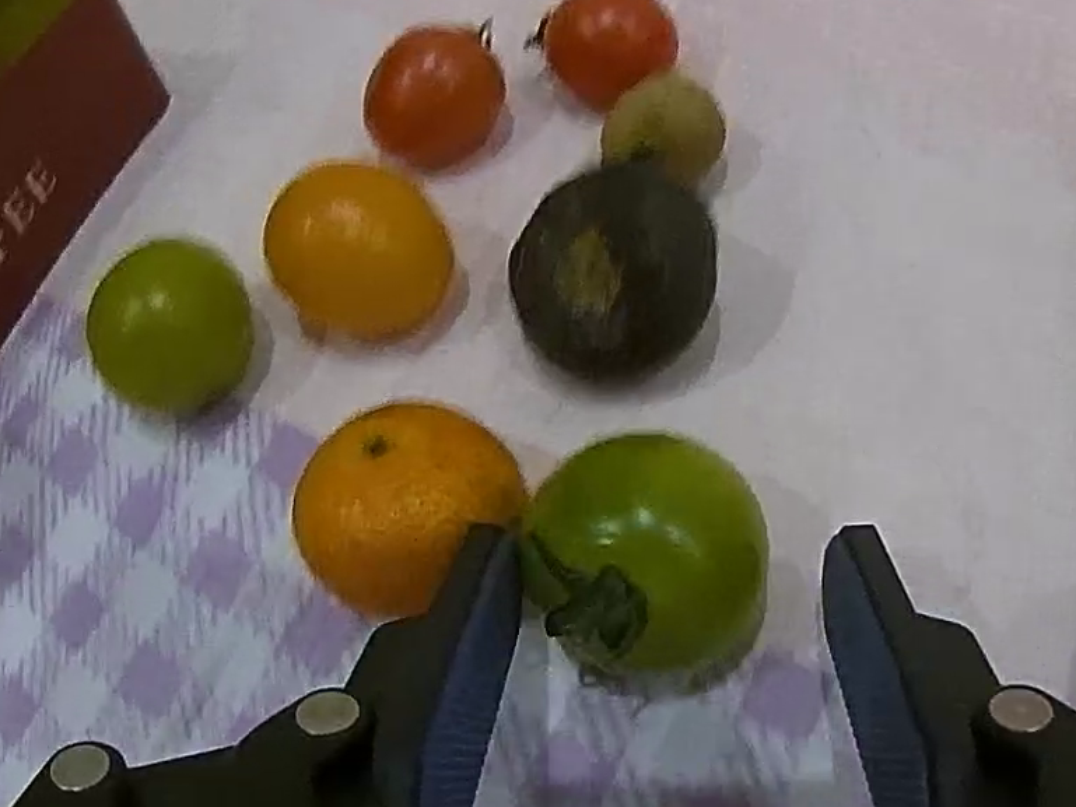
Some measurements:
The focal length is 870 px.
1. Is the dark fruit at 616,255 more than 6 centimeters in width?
No
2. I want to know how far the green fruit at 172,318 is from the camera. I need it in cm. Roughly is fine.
14 centimeters
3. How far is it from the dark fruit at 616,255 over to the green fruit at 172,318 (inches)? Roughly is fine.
3 inches
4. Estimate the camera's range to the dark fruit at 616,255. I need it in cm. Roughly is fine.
15 centimeters
